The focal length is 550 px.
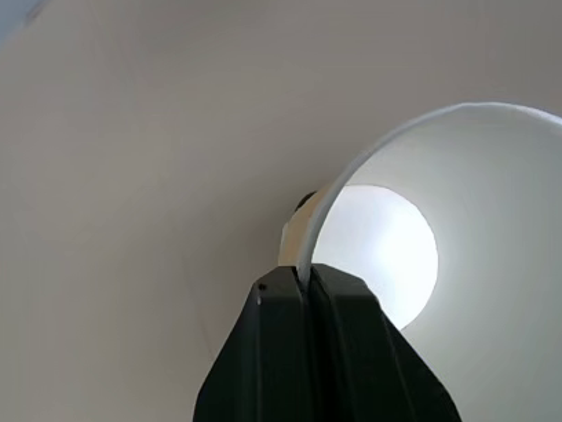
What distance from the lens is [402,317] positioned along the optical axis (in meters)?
0.167

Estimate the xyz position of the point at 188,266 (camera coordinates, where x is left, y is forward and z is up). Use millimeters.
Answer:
(70, 401, -42)

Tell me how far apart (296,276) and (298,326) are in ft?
0.068

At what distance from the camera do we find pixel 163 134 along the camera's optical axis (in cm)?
44.0

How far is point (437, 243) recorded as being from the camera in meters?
0.162

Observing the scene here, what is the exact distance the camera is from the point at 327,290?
0.260 feet

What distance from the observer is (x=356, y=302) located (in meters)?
0.075

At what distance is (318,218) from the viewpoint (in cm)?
9.6

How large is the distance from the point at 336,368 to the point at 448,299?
0.329ft

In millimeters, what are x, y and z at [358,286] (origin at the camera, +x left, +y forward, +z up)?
(-11, 81, -11)

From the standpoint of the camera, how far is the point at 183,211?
0.413 meters

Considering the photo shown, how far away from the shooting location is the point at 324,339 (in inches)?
2.86

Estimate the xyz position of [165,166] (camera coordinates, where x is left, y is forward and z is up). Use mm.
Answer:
(92, 431, 35)

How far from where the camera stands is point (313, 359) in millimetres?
69
